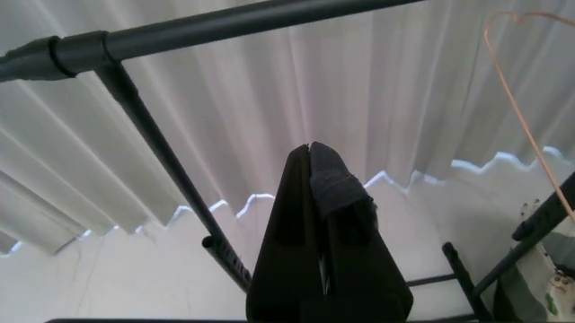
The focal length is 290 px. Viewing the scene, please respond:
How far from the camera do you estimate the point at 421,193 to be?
1.378 metres

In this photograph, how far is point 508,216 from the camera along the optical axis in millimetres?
1245

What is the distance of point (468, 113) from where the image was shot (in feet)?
3.612

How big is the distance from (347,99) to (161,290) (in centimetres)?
112.2

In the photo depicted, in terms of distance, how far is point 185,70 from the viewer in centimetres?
92.4

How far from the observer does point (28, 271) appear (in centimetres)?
140.0

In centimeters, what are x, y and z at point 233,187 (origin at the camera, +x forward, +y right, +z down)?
(136.5, -25.3, 11.6)

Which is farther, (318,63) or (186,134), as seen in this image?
(186,134)

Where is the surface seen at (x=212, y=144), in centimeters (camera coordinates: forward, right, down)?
(117.1, -30.1, -7.1)

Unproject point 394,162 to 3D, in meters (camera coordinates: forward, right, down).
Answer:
(1.354, 0.500, 0.002)

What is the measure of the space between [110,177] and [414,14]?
4.197 feet

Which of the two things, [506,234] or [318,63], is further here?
[506,234]

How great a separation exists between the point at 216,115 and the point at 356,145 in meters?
0.590

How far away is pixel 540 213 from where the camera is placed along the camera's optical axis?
0.663m

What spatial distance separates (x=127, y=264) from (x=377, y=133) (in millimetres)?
1290

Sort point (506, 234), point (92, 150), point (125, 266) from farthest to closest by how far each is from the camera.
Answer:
point (125, 266)
point (506, 234)
point (92, 150)

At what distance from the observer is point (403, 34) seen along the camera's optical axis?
90.7cm

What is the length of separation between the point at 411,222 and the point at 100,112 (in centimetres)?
132.0

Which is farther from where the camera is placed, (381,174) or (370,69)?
(381,174)

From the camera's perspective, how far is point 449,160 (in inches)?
51.05

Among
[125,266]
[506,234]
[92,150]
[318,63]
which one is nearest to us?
[318,63]

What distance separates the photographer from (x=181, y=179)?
42.3 cm

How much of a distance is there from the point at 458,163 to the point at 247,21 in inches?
58.10
